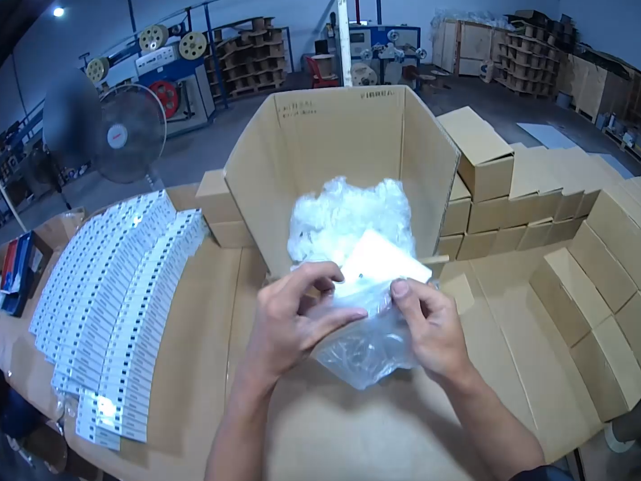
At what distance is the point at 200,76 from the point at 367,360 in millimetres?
5237

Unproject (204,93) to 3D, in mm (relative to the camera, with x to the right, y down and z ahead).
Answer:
(-2119, -2550, 4088)

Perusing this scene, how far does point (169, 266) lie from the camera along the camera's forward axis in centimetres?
66.8

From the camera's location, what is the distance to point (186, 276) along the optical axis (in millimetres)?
710

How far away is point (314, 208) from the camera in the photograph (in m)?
0.667

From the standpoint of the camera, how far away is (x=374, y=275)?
0.293m

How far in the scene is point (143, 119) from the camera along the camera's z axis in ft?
3.103

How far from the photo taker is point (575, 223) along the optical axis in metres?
0.534

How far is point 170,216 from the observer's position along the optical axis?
0.749 metres

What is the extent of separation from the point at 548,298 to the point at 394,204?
1.451 ft

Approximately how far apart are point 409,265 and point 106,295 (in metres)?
0.666

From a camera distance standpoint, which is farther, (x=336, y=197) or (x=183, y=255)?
(x=183, y=255)

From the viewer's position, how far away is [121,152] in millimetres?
945

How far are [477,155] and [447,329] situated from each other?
1.150ft

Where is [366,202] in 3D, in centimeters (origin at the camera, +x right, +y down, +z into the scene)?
(11.4, -9.4, 67.7)

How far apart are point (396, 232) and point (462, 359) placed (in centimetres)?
41.7

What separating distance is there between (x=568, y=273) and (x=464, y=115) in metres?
0.439

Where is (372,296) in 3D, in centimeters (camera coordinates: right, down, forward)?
(5.1, 5.6, 26.7)

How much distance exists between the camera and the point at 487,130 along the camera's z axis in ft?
1.470
